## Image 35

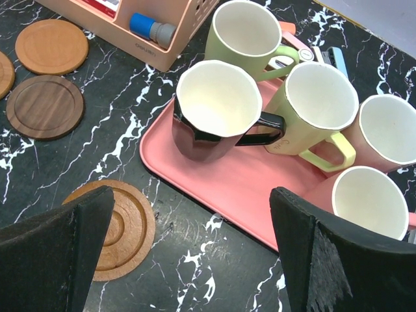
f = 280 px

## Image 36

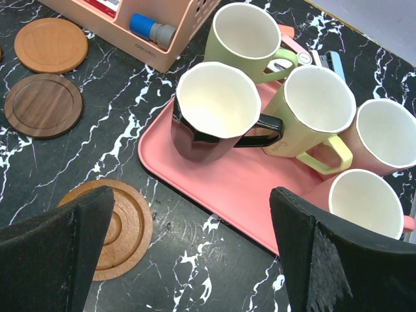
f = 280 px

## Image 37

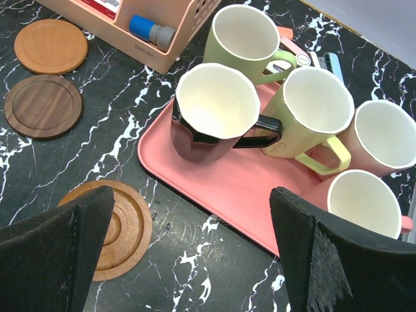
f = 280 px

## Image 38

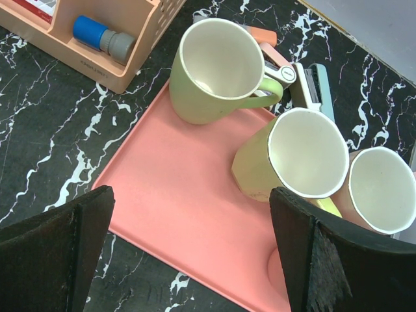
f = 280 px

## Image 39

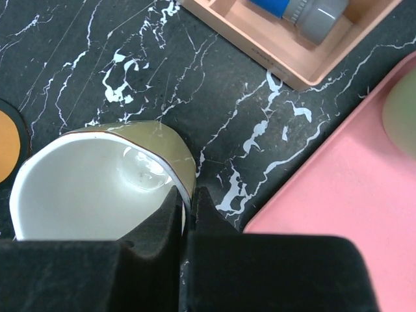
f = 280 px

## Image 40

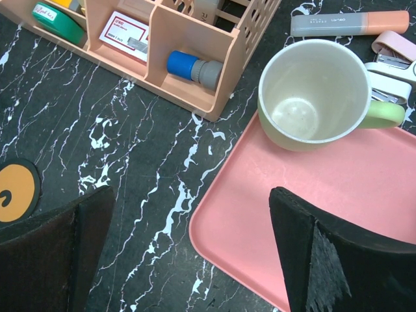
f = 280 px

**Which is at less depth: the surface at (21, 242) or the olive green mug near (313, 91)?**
surface at (21, 242)

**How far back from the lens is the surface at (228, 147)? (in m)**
0.323

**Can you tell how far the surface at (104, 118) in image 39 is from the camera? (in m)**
0.237

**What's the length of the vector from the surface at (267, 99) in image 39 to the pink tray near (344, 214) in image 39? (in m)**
0.109

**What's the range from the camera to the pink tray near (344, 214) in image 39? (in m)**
0.220

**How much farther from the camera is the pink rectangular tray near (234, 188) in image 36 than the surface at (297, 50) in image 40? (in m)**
0.139

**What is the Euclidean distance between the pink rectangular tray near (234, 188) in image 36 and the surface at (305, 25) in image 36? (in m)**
0.331

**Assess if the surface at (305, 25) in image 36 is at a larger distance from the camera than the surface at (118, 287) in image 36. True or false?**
true

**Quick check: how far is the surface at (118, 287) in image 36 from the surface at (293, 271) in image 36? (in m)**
0.246

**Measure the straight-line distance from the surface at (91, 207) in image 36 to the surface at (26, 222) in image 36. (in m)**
0.030

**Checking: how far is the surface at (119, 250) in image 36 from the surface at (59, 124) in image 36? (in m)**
0.168

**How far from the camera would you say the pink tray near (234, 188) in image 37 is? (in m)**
0.362

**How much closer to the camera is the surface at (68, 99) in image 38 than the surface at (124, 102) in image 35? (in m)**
0.066

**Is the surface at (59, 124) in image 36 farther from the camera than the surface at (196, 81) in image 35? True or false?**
true

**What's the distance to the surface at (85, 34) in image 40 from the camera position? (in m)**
0.347

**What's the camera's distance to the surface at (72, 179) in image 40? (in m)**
0.348

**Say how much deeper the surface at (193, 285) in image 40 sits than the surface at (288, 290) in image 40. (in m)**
0.192

